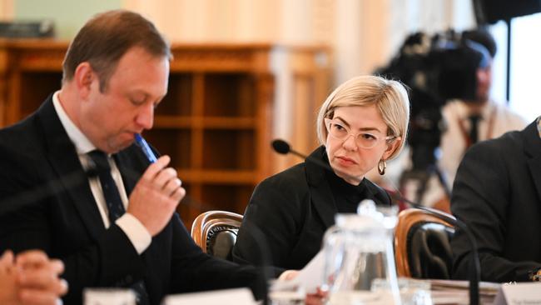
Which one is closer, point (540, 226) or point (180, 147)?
point (540, 226)

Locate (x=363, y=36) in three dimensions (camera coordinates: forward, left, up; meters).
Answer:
(11.91, -0.60, 0.75)

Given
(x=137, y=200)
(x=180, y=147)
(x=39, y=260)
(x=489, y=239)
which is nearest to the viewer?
(x=39, y=260)

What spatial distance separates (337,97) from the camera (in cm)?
467

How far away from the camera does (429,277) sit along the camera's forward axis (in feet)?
16.1

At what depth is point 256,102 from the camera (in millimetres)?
11969

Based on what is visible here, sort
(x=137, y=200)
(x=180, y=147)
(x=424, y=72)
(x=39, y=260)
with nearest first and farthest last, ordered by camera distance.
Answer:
(x=39, y=260) → (x=137, y=200) → (x=424, y=72) → (x=180, y=147)

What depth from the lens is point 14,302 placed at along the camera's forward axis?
2795 millimetres

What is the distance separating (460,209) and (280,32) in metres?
7.18

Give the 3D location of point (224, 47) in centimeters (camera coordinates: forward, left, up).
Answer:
(1166, 29, 66)

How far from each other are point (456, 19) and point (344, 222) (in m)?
8.98

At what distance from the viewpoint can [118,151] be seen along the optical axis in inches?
147

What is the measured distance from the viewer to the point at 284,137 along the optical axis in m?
11.9

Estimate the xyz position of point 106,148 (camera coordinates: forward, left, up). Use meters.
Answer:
(3.64, 0.32, 0.01)

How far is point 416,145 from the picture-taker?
919 centimetres

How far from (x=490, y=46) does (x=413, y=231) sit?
4.53 metres

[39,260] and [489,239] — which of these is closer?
[39,260]

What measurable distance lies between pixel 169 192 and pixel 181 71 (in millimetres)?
8637

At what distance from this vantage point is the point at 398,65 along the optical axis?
9187mm

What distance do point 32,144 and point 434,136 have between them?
224 inches

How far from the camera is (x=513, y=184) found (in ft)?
16.7

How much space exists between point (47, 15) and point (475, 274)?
32.8 feet

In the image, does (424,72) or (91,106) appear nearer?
(91,106)
